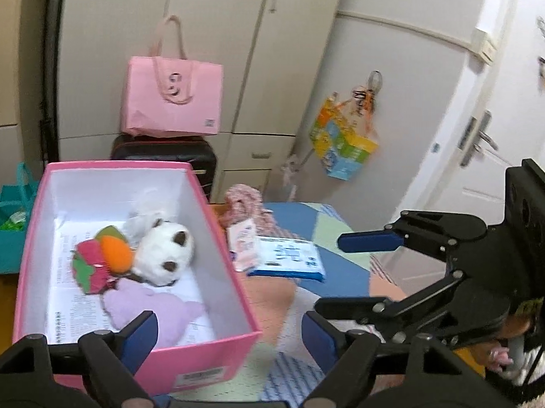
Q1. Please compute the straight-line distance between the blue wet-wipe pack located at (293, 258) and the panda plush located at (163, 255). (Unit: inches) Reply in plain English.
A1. Estimated: 8.2 in.

